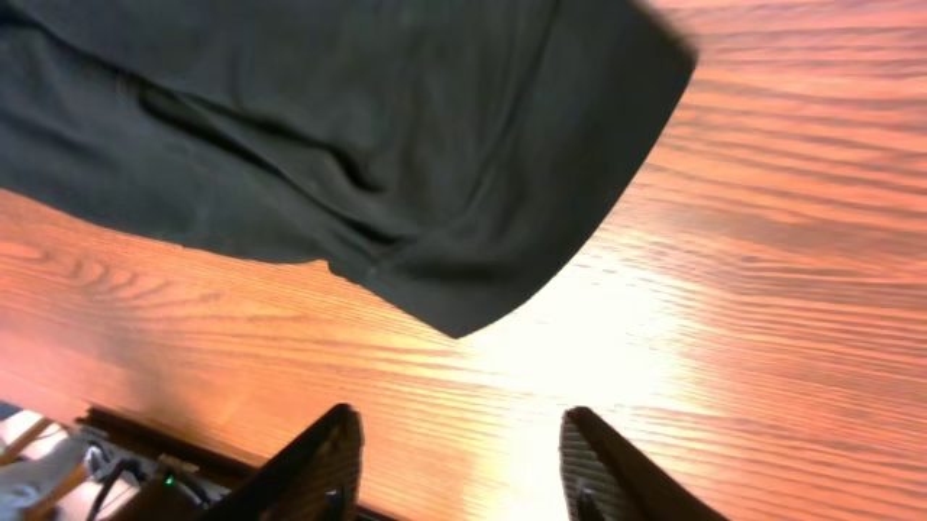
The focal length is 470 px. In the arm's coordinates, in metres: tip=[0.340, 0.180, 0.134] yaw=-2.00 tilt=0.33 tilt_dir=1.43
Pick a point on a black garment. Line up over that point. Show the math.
Black garment: pixel (407, 139)
Where the gripper would land: (559, 190)
Error right in the picture ≈ -0.071 m
Error up in the picture ≈ 0.016 m
Picture right, in the arm's axes = (cos(yaw), sin(yaw)) = (cos(-2.00), sin(-2.00)) = (-0.416, -0.909)
Picture up, in the arm's axes = (-sin(yaw), cos(yaw)) = (0.909, -0.416)
Move = error right × picture right + error up × picture up = -0.071 × (-0.416, -0.909) + 0.016 × (0.909, -0.416) = (0.044, 0.058) m
Goal = tip + move = (0.340, 0.180) + (0.044, 0.058) = (0.384, 0.238) m
Distance to move = √(0.044² + 0.058²) = 0.073 m
Lined up to begin with (within 0.02 m)? 0.073 ≥ 0.02, so no
